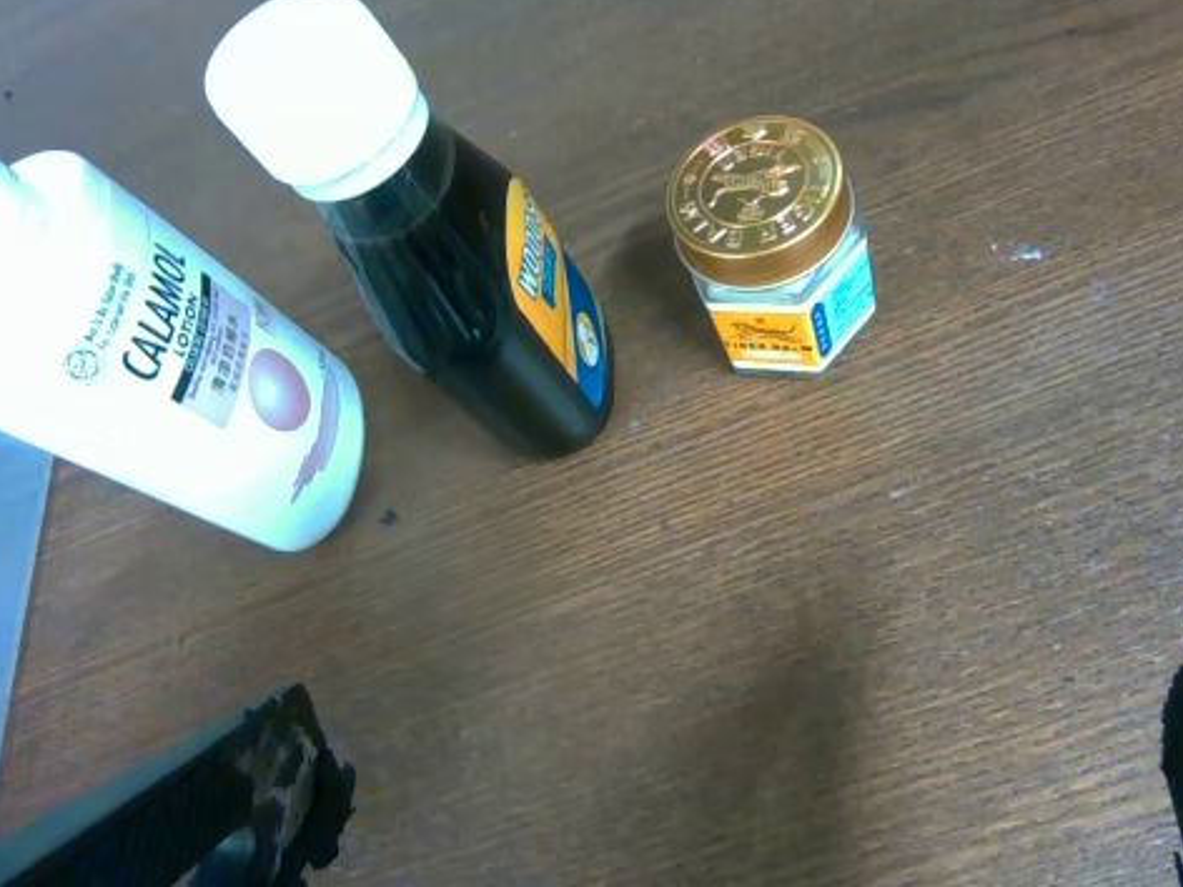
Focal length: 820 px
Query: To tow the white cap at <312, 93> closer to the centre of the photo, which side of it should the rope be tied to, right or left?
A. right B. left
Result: A
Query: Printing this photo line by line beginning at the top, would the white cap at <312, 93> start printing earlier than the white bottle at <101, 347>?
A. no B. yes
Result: B
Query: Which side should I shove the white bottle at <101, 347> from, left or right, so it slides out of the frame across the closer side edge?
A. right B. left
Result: A
